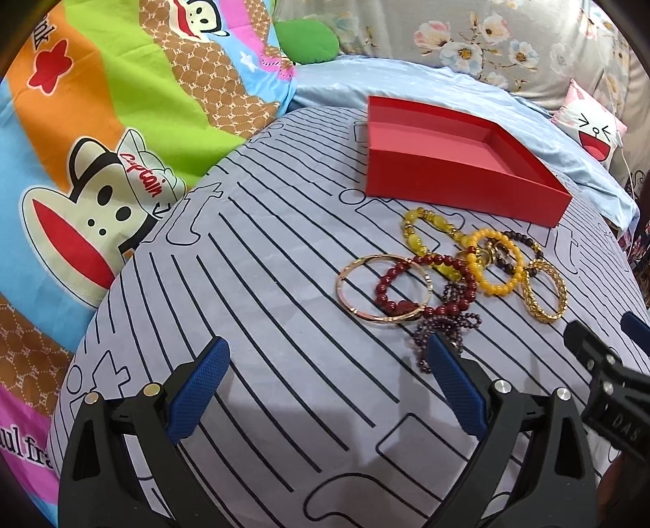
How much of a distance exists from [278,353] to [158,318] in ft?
0.303

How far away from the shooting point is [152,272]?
0.170 metres

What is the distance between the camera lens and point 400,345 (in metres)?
0.138

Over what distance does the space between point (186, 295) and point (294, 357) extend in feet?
0.298

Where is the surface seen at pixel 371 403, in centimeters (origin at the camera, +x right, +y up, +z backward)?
(2.4, -7.4, -11.7)

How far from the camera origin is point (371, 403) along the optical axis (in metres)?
0.117

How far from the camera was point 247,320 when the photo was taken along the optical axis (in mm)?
150

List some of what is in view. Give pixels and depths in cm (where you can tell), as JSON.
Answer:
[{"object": "colourful cartoon quilt", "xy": [102, 142]}, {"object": "thin gold bangle", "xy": [344, 284]}, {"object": "yellow bead bracelet", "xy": [497, 287]}, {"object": "dark red bead bracelet", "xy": [401, 267]}, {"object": "purple bead string", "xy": [447, 321]}, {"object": "empty red box", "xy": [459, 184], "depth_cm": 19.7}]

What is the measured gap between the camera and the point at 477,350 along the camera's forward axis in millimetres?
132

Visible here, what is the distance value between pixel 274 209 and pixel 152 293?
0.127 m

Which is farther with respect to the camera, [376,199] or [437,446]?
[376,199]

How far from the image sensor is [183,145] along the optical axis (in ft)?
0.919

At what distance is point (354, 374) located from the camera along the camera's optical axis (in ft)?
0.421

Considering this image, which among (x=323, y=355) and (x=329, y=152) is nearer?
(x=323, y=355)

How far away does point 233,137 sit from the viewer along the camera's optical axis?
34.4cm

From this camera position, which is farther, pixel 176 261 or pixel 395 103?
pixel 395 103

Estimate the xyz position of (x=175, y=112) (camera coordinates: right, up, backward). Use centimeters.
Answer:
(-22.1, 22.3, -26.9)

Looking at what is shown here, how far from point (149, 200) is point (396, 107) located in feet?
1.261
